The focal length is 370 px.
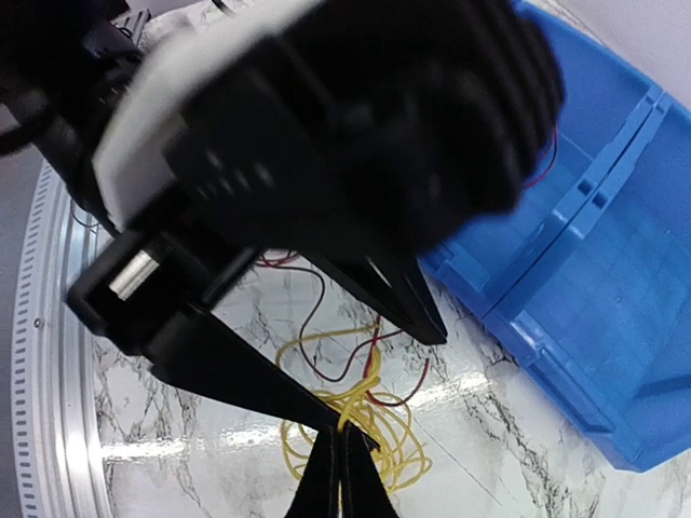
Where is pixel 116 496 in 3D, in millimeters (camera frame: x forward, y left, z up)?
(216, 175, -191)

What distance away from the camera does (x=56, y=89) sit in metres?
0.084

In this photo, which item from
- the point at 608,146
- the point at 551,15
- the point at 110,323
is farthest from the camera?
the point at 551,15

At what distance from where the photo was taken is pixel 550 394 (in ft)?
0.675

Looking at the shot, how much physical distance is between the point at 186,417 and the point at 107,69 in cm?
23.6

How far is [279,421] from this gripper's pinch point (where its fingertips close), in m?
0.164

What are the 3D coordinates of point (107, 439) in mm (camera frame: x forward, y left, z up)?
(237, 186, -149)

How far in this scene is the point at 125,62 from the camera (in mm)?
100

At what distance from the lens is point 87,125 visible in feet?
0.302

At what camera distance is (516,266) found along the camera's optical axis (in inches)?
7.33

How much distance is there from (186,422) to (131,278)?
0.680 feet

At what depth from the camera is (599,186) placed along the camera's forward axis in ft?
0.552

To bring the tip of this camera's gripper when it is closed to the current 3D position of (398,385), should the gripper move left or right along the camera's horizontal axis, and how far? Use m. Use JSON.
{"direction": "right", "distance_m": 0.042}

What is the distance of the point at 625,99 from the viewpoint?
233 millimetres

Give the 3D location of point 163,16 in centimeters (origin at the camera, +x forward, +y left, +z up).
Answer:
(52.6, 31.2, 43.2)

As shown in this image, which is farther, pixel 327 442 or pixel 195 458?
pixel 195 458

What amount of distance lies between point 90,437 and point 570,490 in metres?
0.378

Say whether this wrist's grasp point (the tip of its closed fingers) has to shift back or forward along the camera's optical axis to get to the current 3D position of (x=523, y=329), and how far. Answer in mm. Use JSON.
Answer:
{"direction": "forward", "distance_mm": 102}

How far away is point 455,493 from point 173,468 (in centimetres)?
20.1

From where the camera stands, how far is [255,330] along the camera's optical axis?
0.269 metres

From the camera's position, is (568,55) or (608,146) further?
(568,55)

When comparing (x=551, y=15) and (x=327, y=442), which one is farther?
(x=551, y=15)

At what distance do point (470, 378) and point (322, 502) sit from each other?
20.7 cm

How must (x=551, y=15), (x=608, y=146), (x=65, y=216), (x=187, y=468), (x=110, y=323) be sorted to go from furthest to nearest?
1. (x=65, y=216)
2. (x=551, y=15)
3. (x=187, y=468)
4. (x=608, y=146)
5. (x=110, y=323)

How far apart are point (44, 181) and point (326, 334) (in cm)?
41.8

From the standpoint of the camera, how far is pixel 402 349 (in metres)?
0.254

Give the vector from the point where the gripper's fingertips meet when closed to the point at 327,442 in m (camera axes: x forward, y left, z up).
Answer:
(-0.011, 0.003, 0.007)
